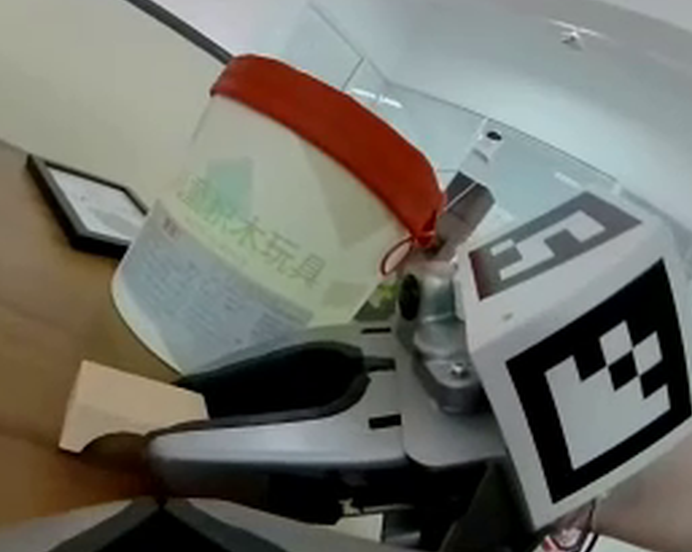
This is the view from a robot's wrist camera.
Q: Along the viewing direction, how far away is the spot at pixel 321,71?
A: The depth is 382.8 centimetres.
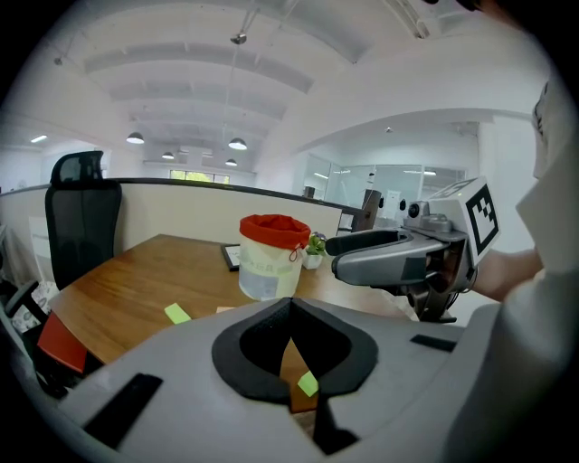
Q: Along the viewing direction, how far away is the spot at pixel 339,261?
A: The depth is 11.1 centimetres.
